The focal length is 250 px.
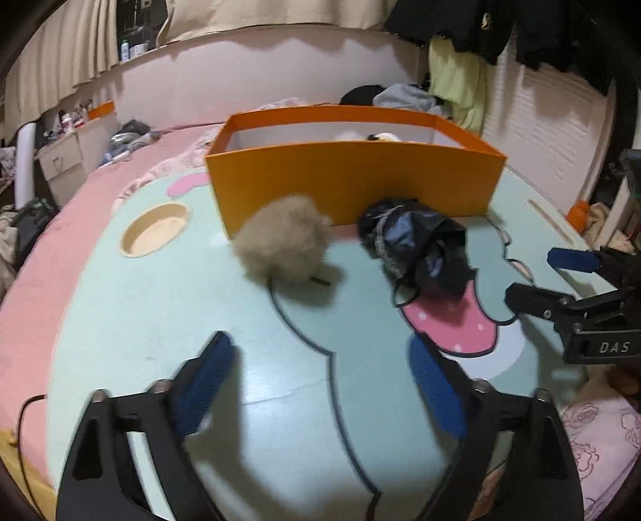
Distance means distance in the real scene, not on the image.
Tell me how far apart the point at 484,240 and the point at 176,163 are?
0.692m

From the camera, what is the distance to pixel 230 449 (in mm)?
78

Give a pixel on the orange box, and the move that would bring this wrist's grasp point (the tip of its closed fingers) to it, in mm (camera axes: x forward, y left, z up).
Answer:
(353,180), offset (21, -22, 91)

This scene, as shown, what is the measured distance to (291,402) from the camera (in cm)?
9.5

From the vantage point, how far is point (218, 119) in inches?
44.88

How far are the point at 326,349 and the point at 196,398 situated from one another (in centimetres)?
6.5

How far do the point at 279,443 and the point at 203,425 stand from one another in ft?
0.115

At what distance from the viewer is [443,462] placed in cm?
7.1

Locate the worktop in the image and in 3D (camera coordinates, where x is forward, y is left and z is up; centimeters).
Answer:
(140, 320), at (11.9, 10.9, -3.2)

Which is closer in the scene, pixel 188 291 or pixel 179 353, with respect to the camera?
pixel 179 353

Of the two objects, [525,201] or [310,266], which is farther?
[525,201]

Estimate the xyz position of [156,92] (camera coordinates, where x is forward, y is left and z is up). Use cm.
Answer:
(90.6, 93.5, 101.0)

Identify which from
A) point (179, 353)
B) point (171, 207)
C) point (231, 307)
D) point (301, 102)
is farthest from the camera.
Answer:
point (301, 102)

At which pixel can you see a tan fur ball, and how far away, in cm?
[282, 249], 11.4 cm

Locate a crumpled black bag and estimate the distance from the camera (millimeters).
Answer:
(416, 249), 108 millimeters

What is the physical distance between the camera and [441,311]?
0.419ft

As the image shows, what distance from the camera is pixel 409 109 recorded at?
97.4cm

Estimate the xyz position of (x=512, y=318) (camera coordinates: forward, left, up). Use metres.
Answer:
(0.121, -0.127, -0.033)

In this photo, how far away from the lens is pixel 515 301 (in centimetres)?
11.9

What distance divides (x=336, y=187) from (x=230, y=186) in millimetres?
67

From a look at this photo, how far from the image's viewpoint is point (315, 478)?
7.1cm
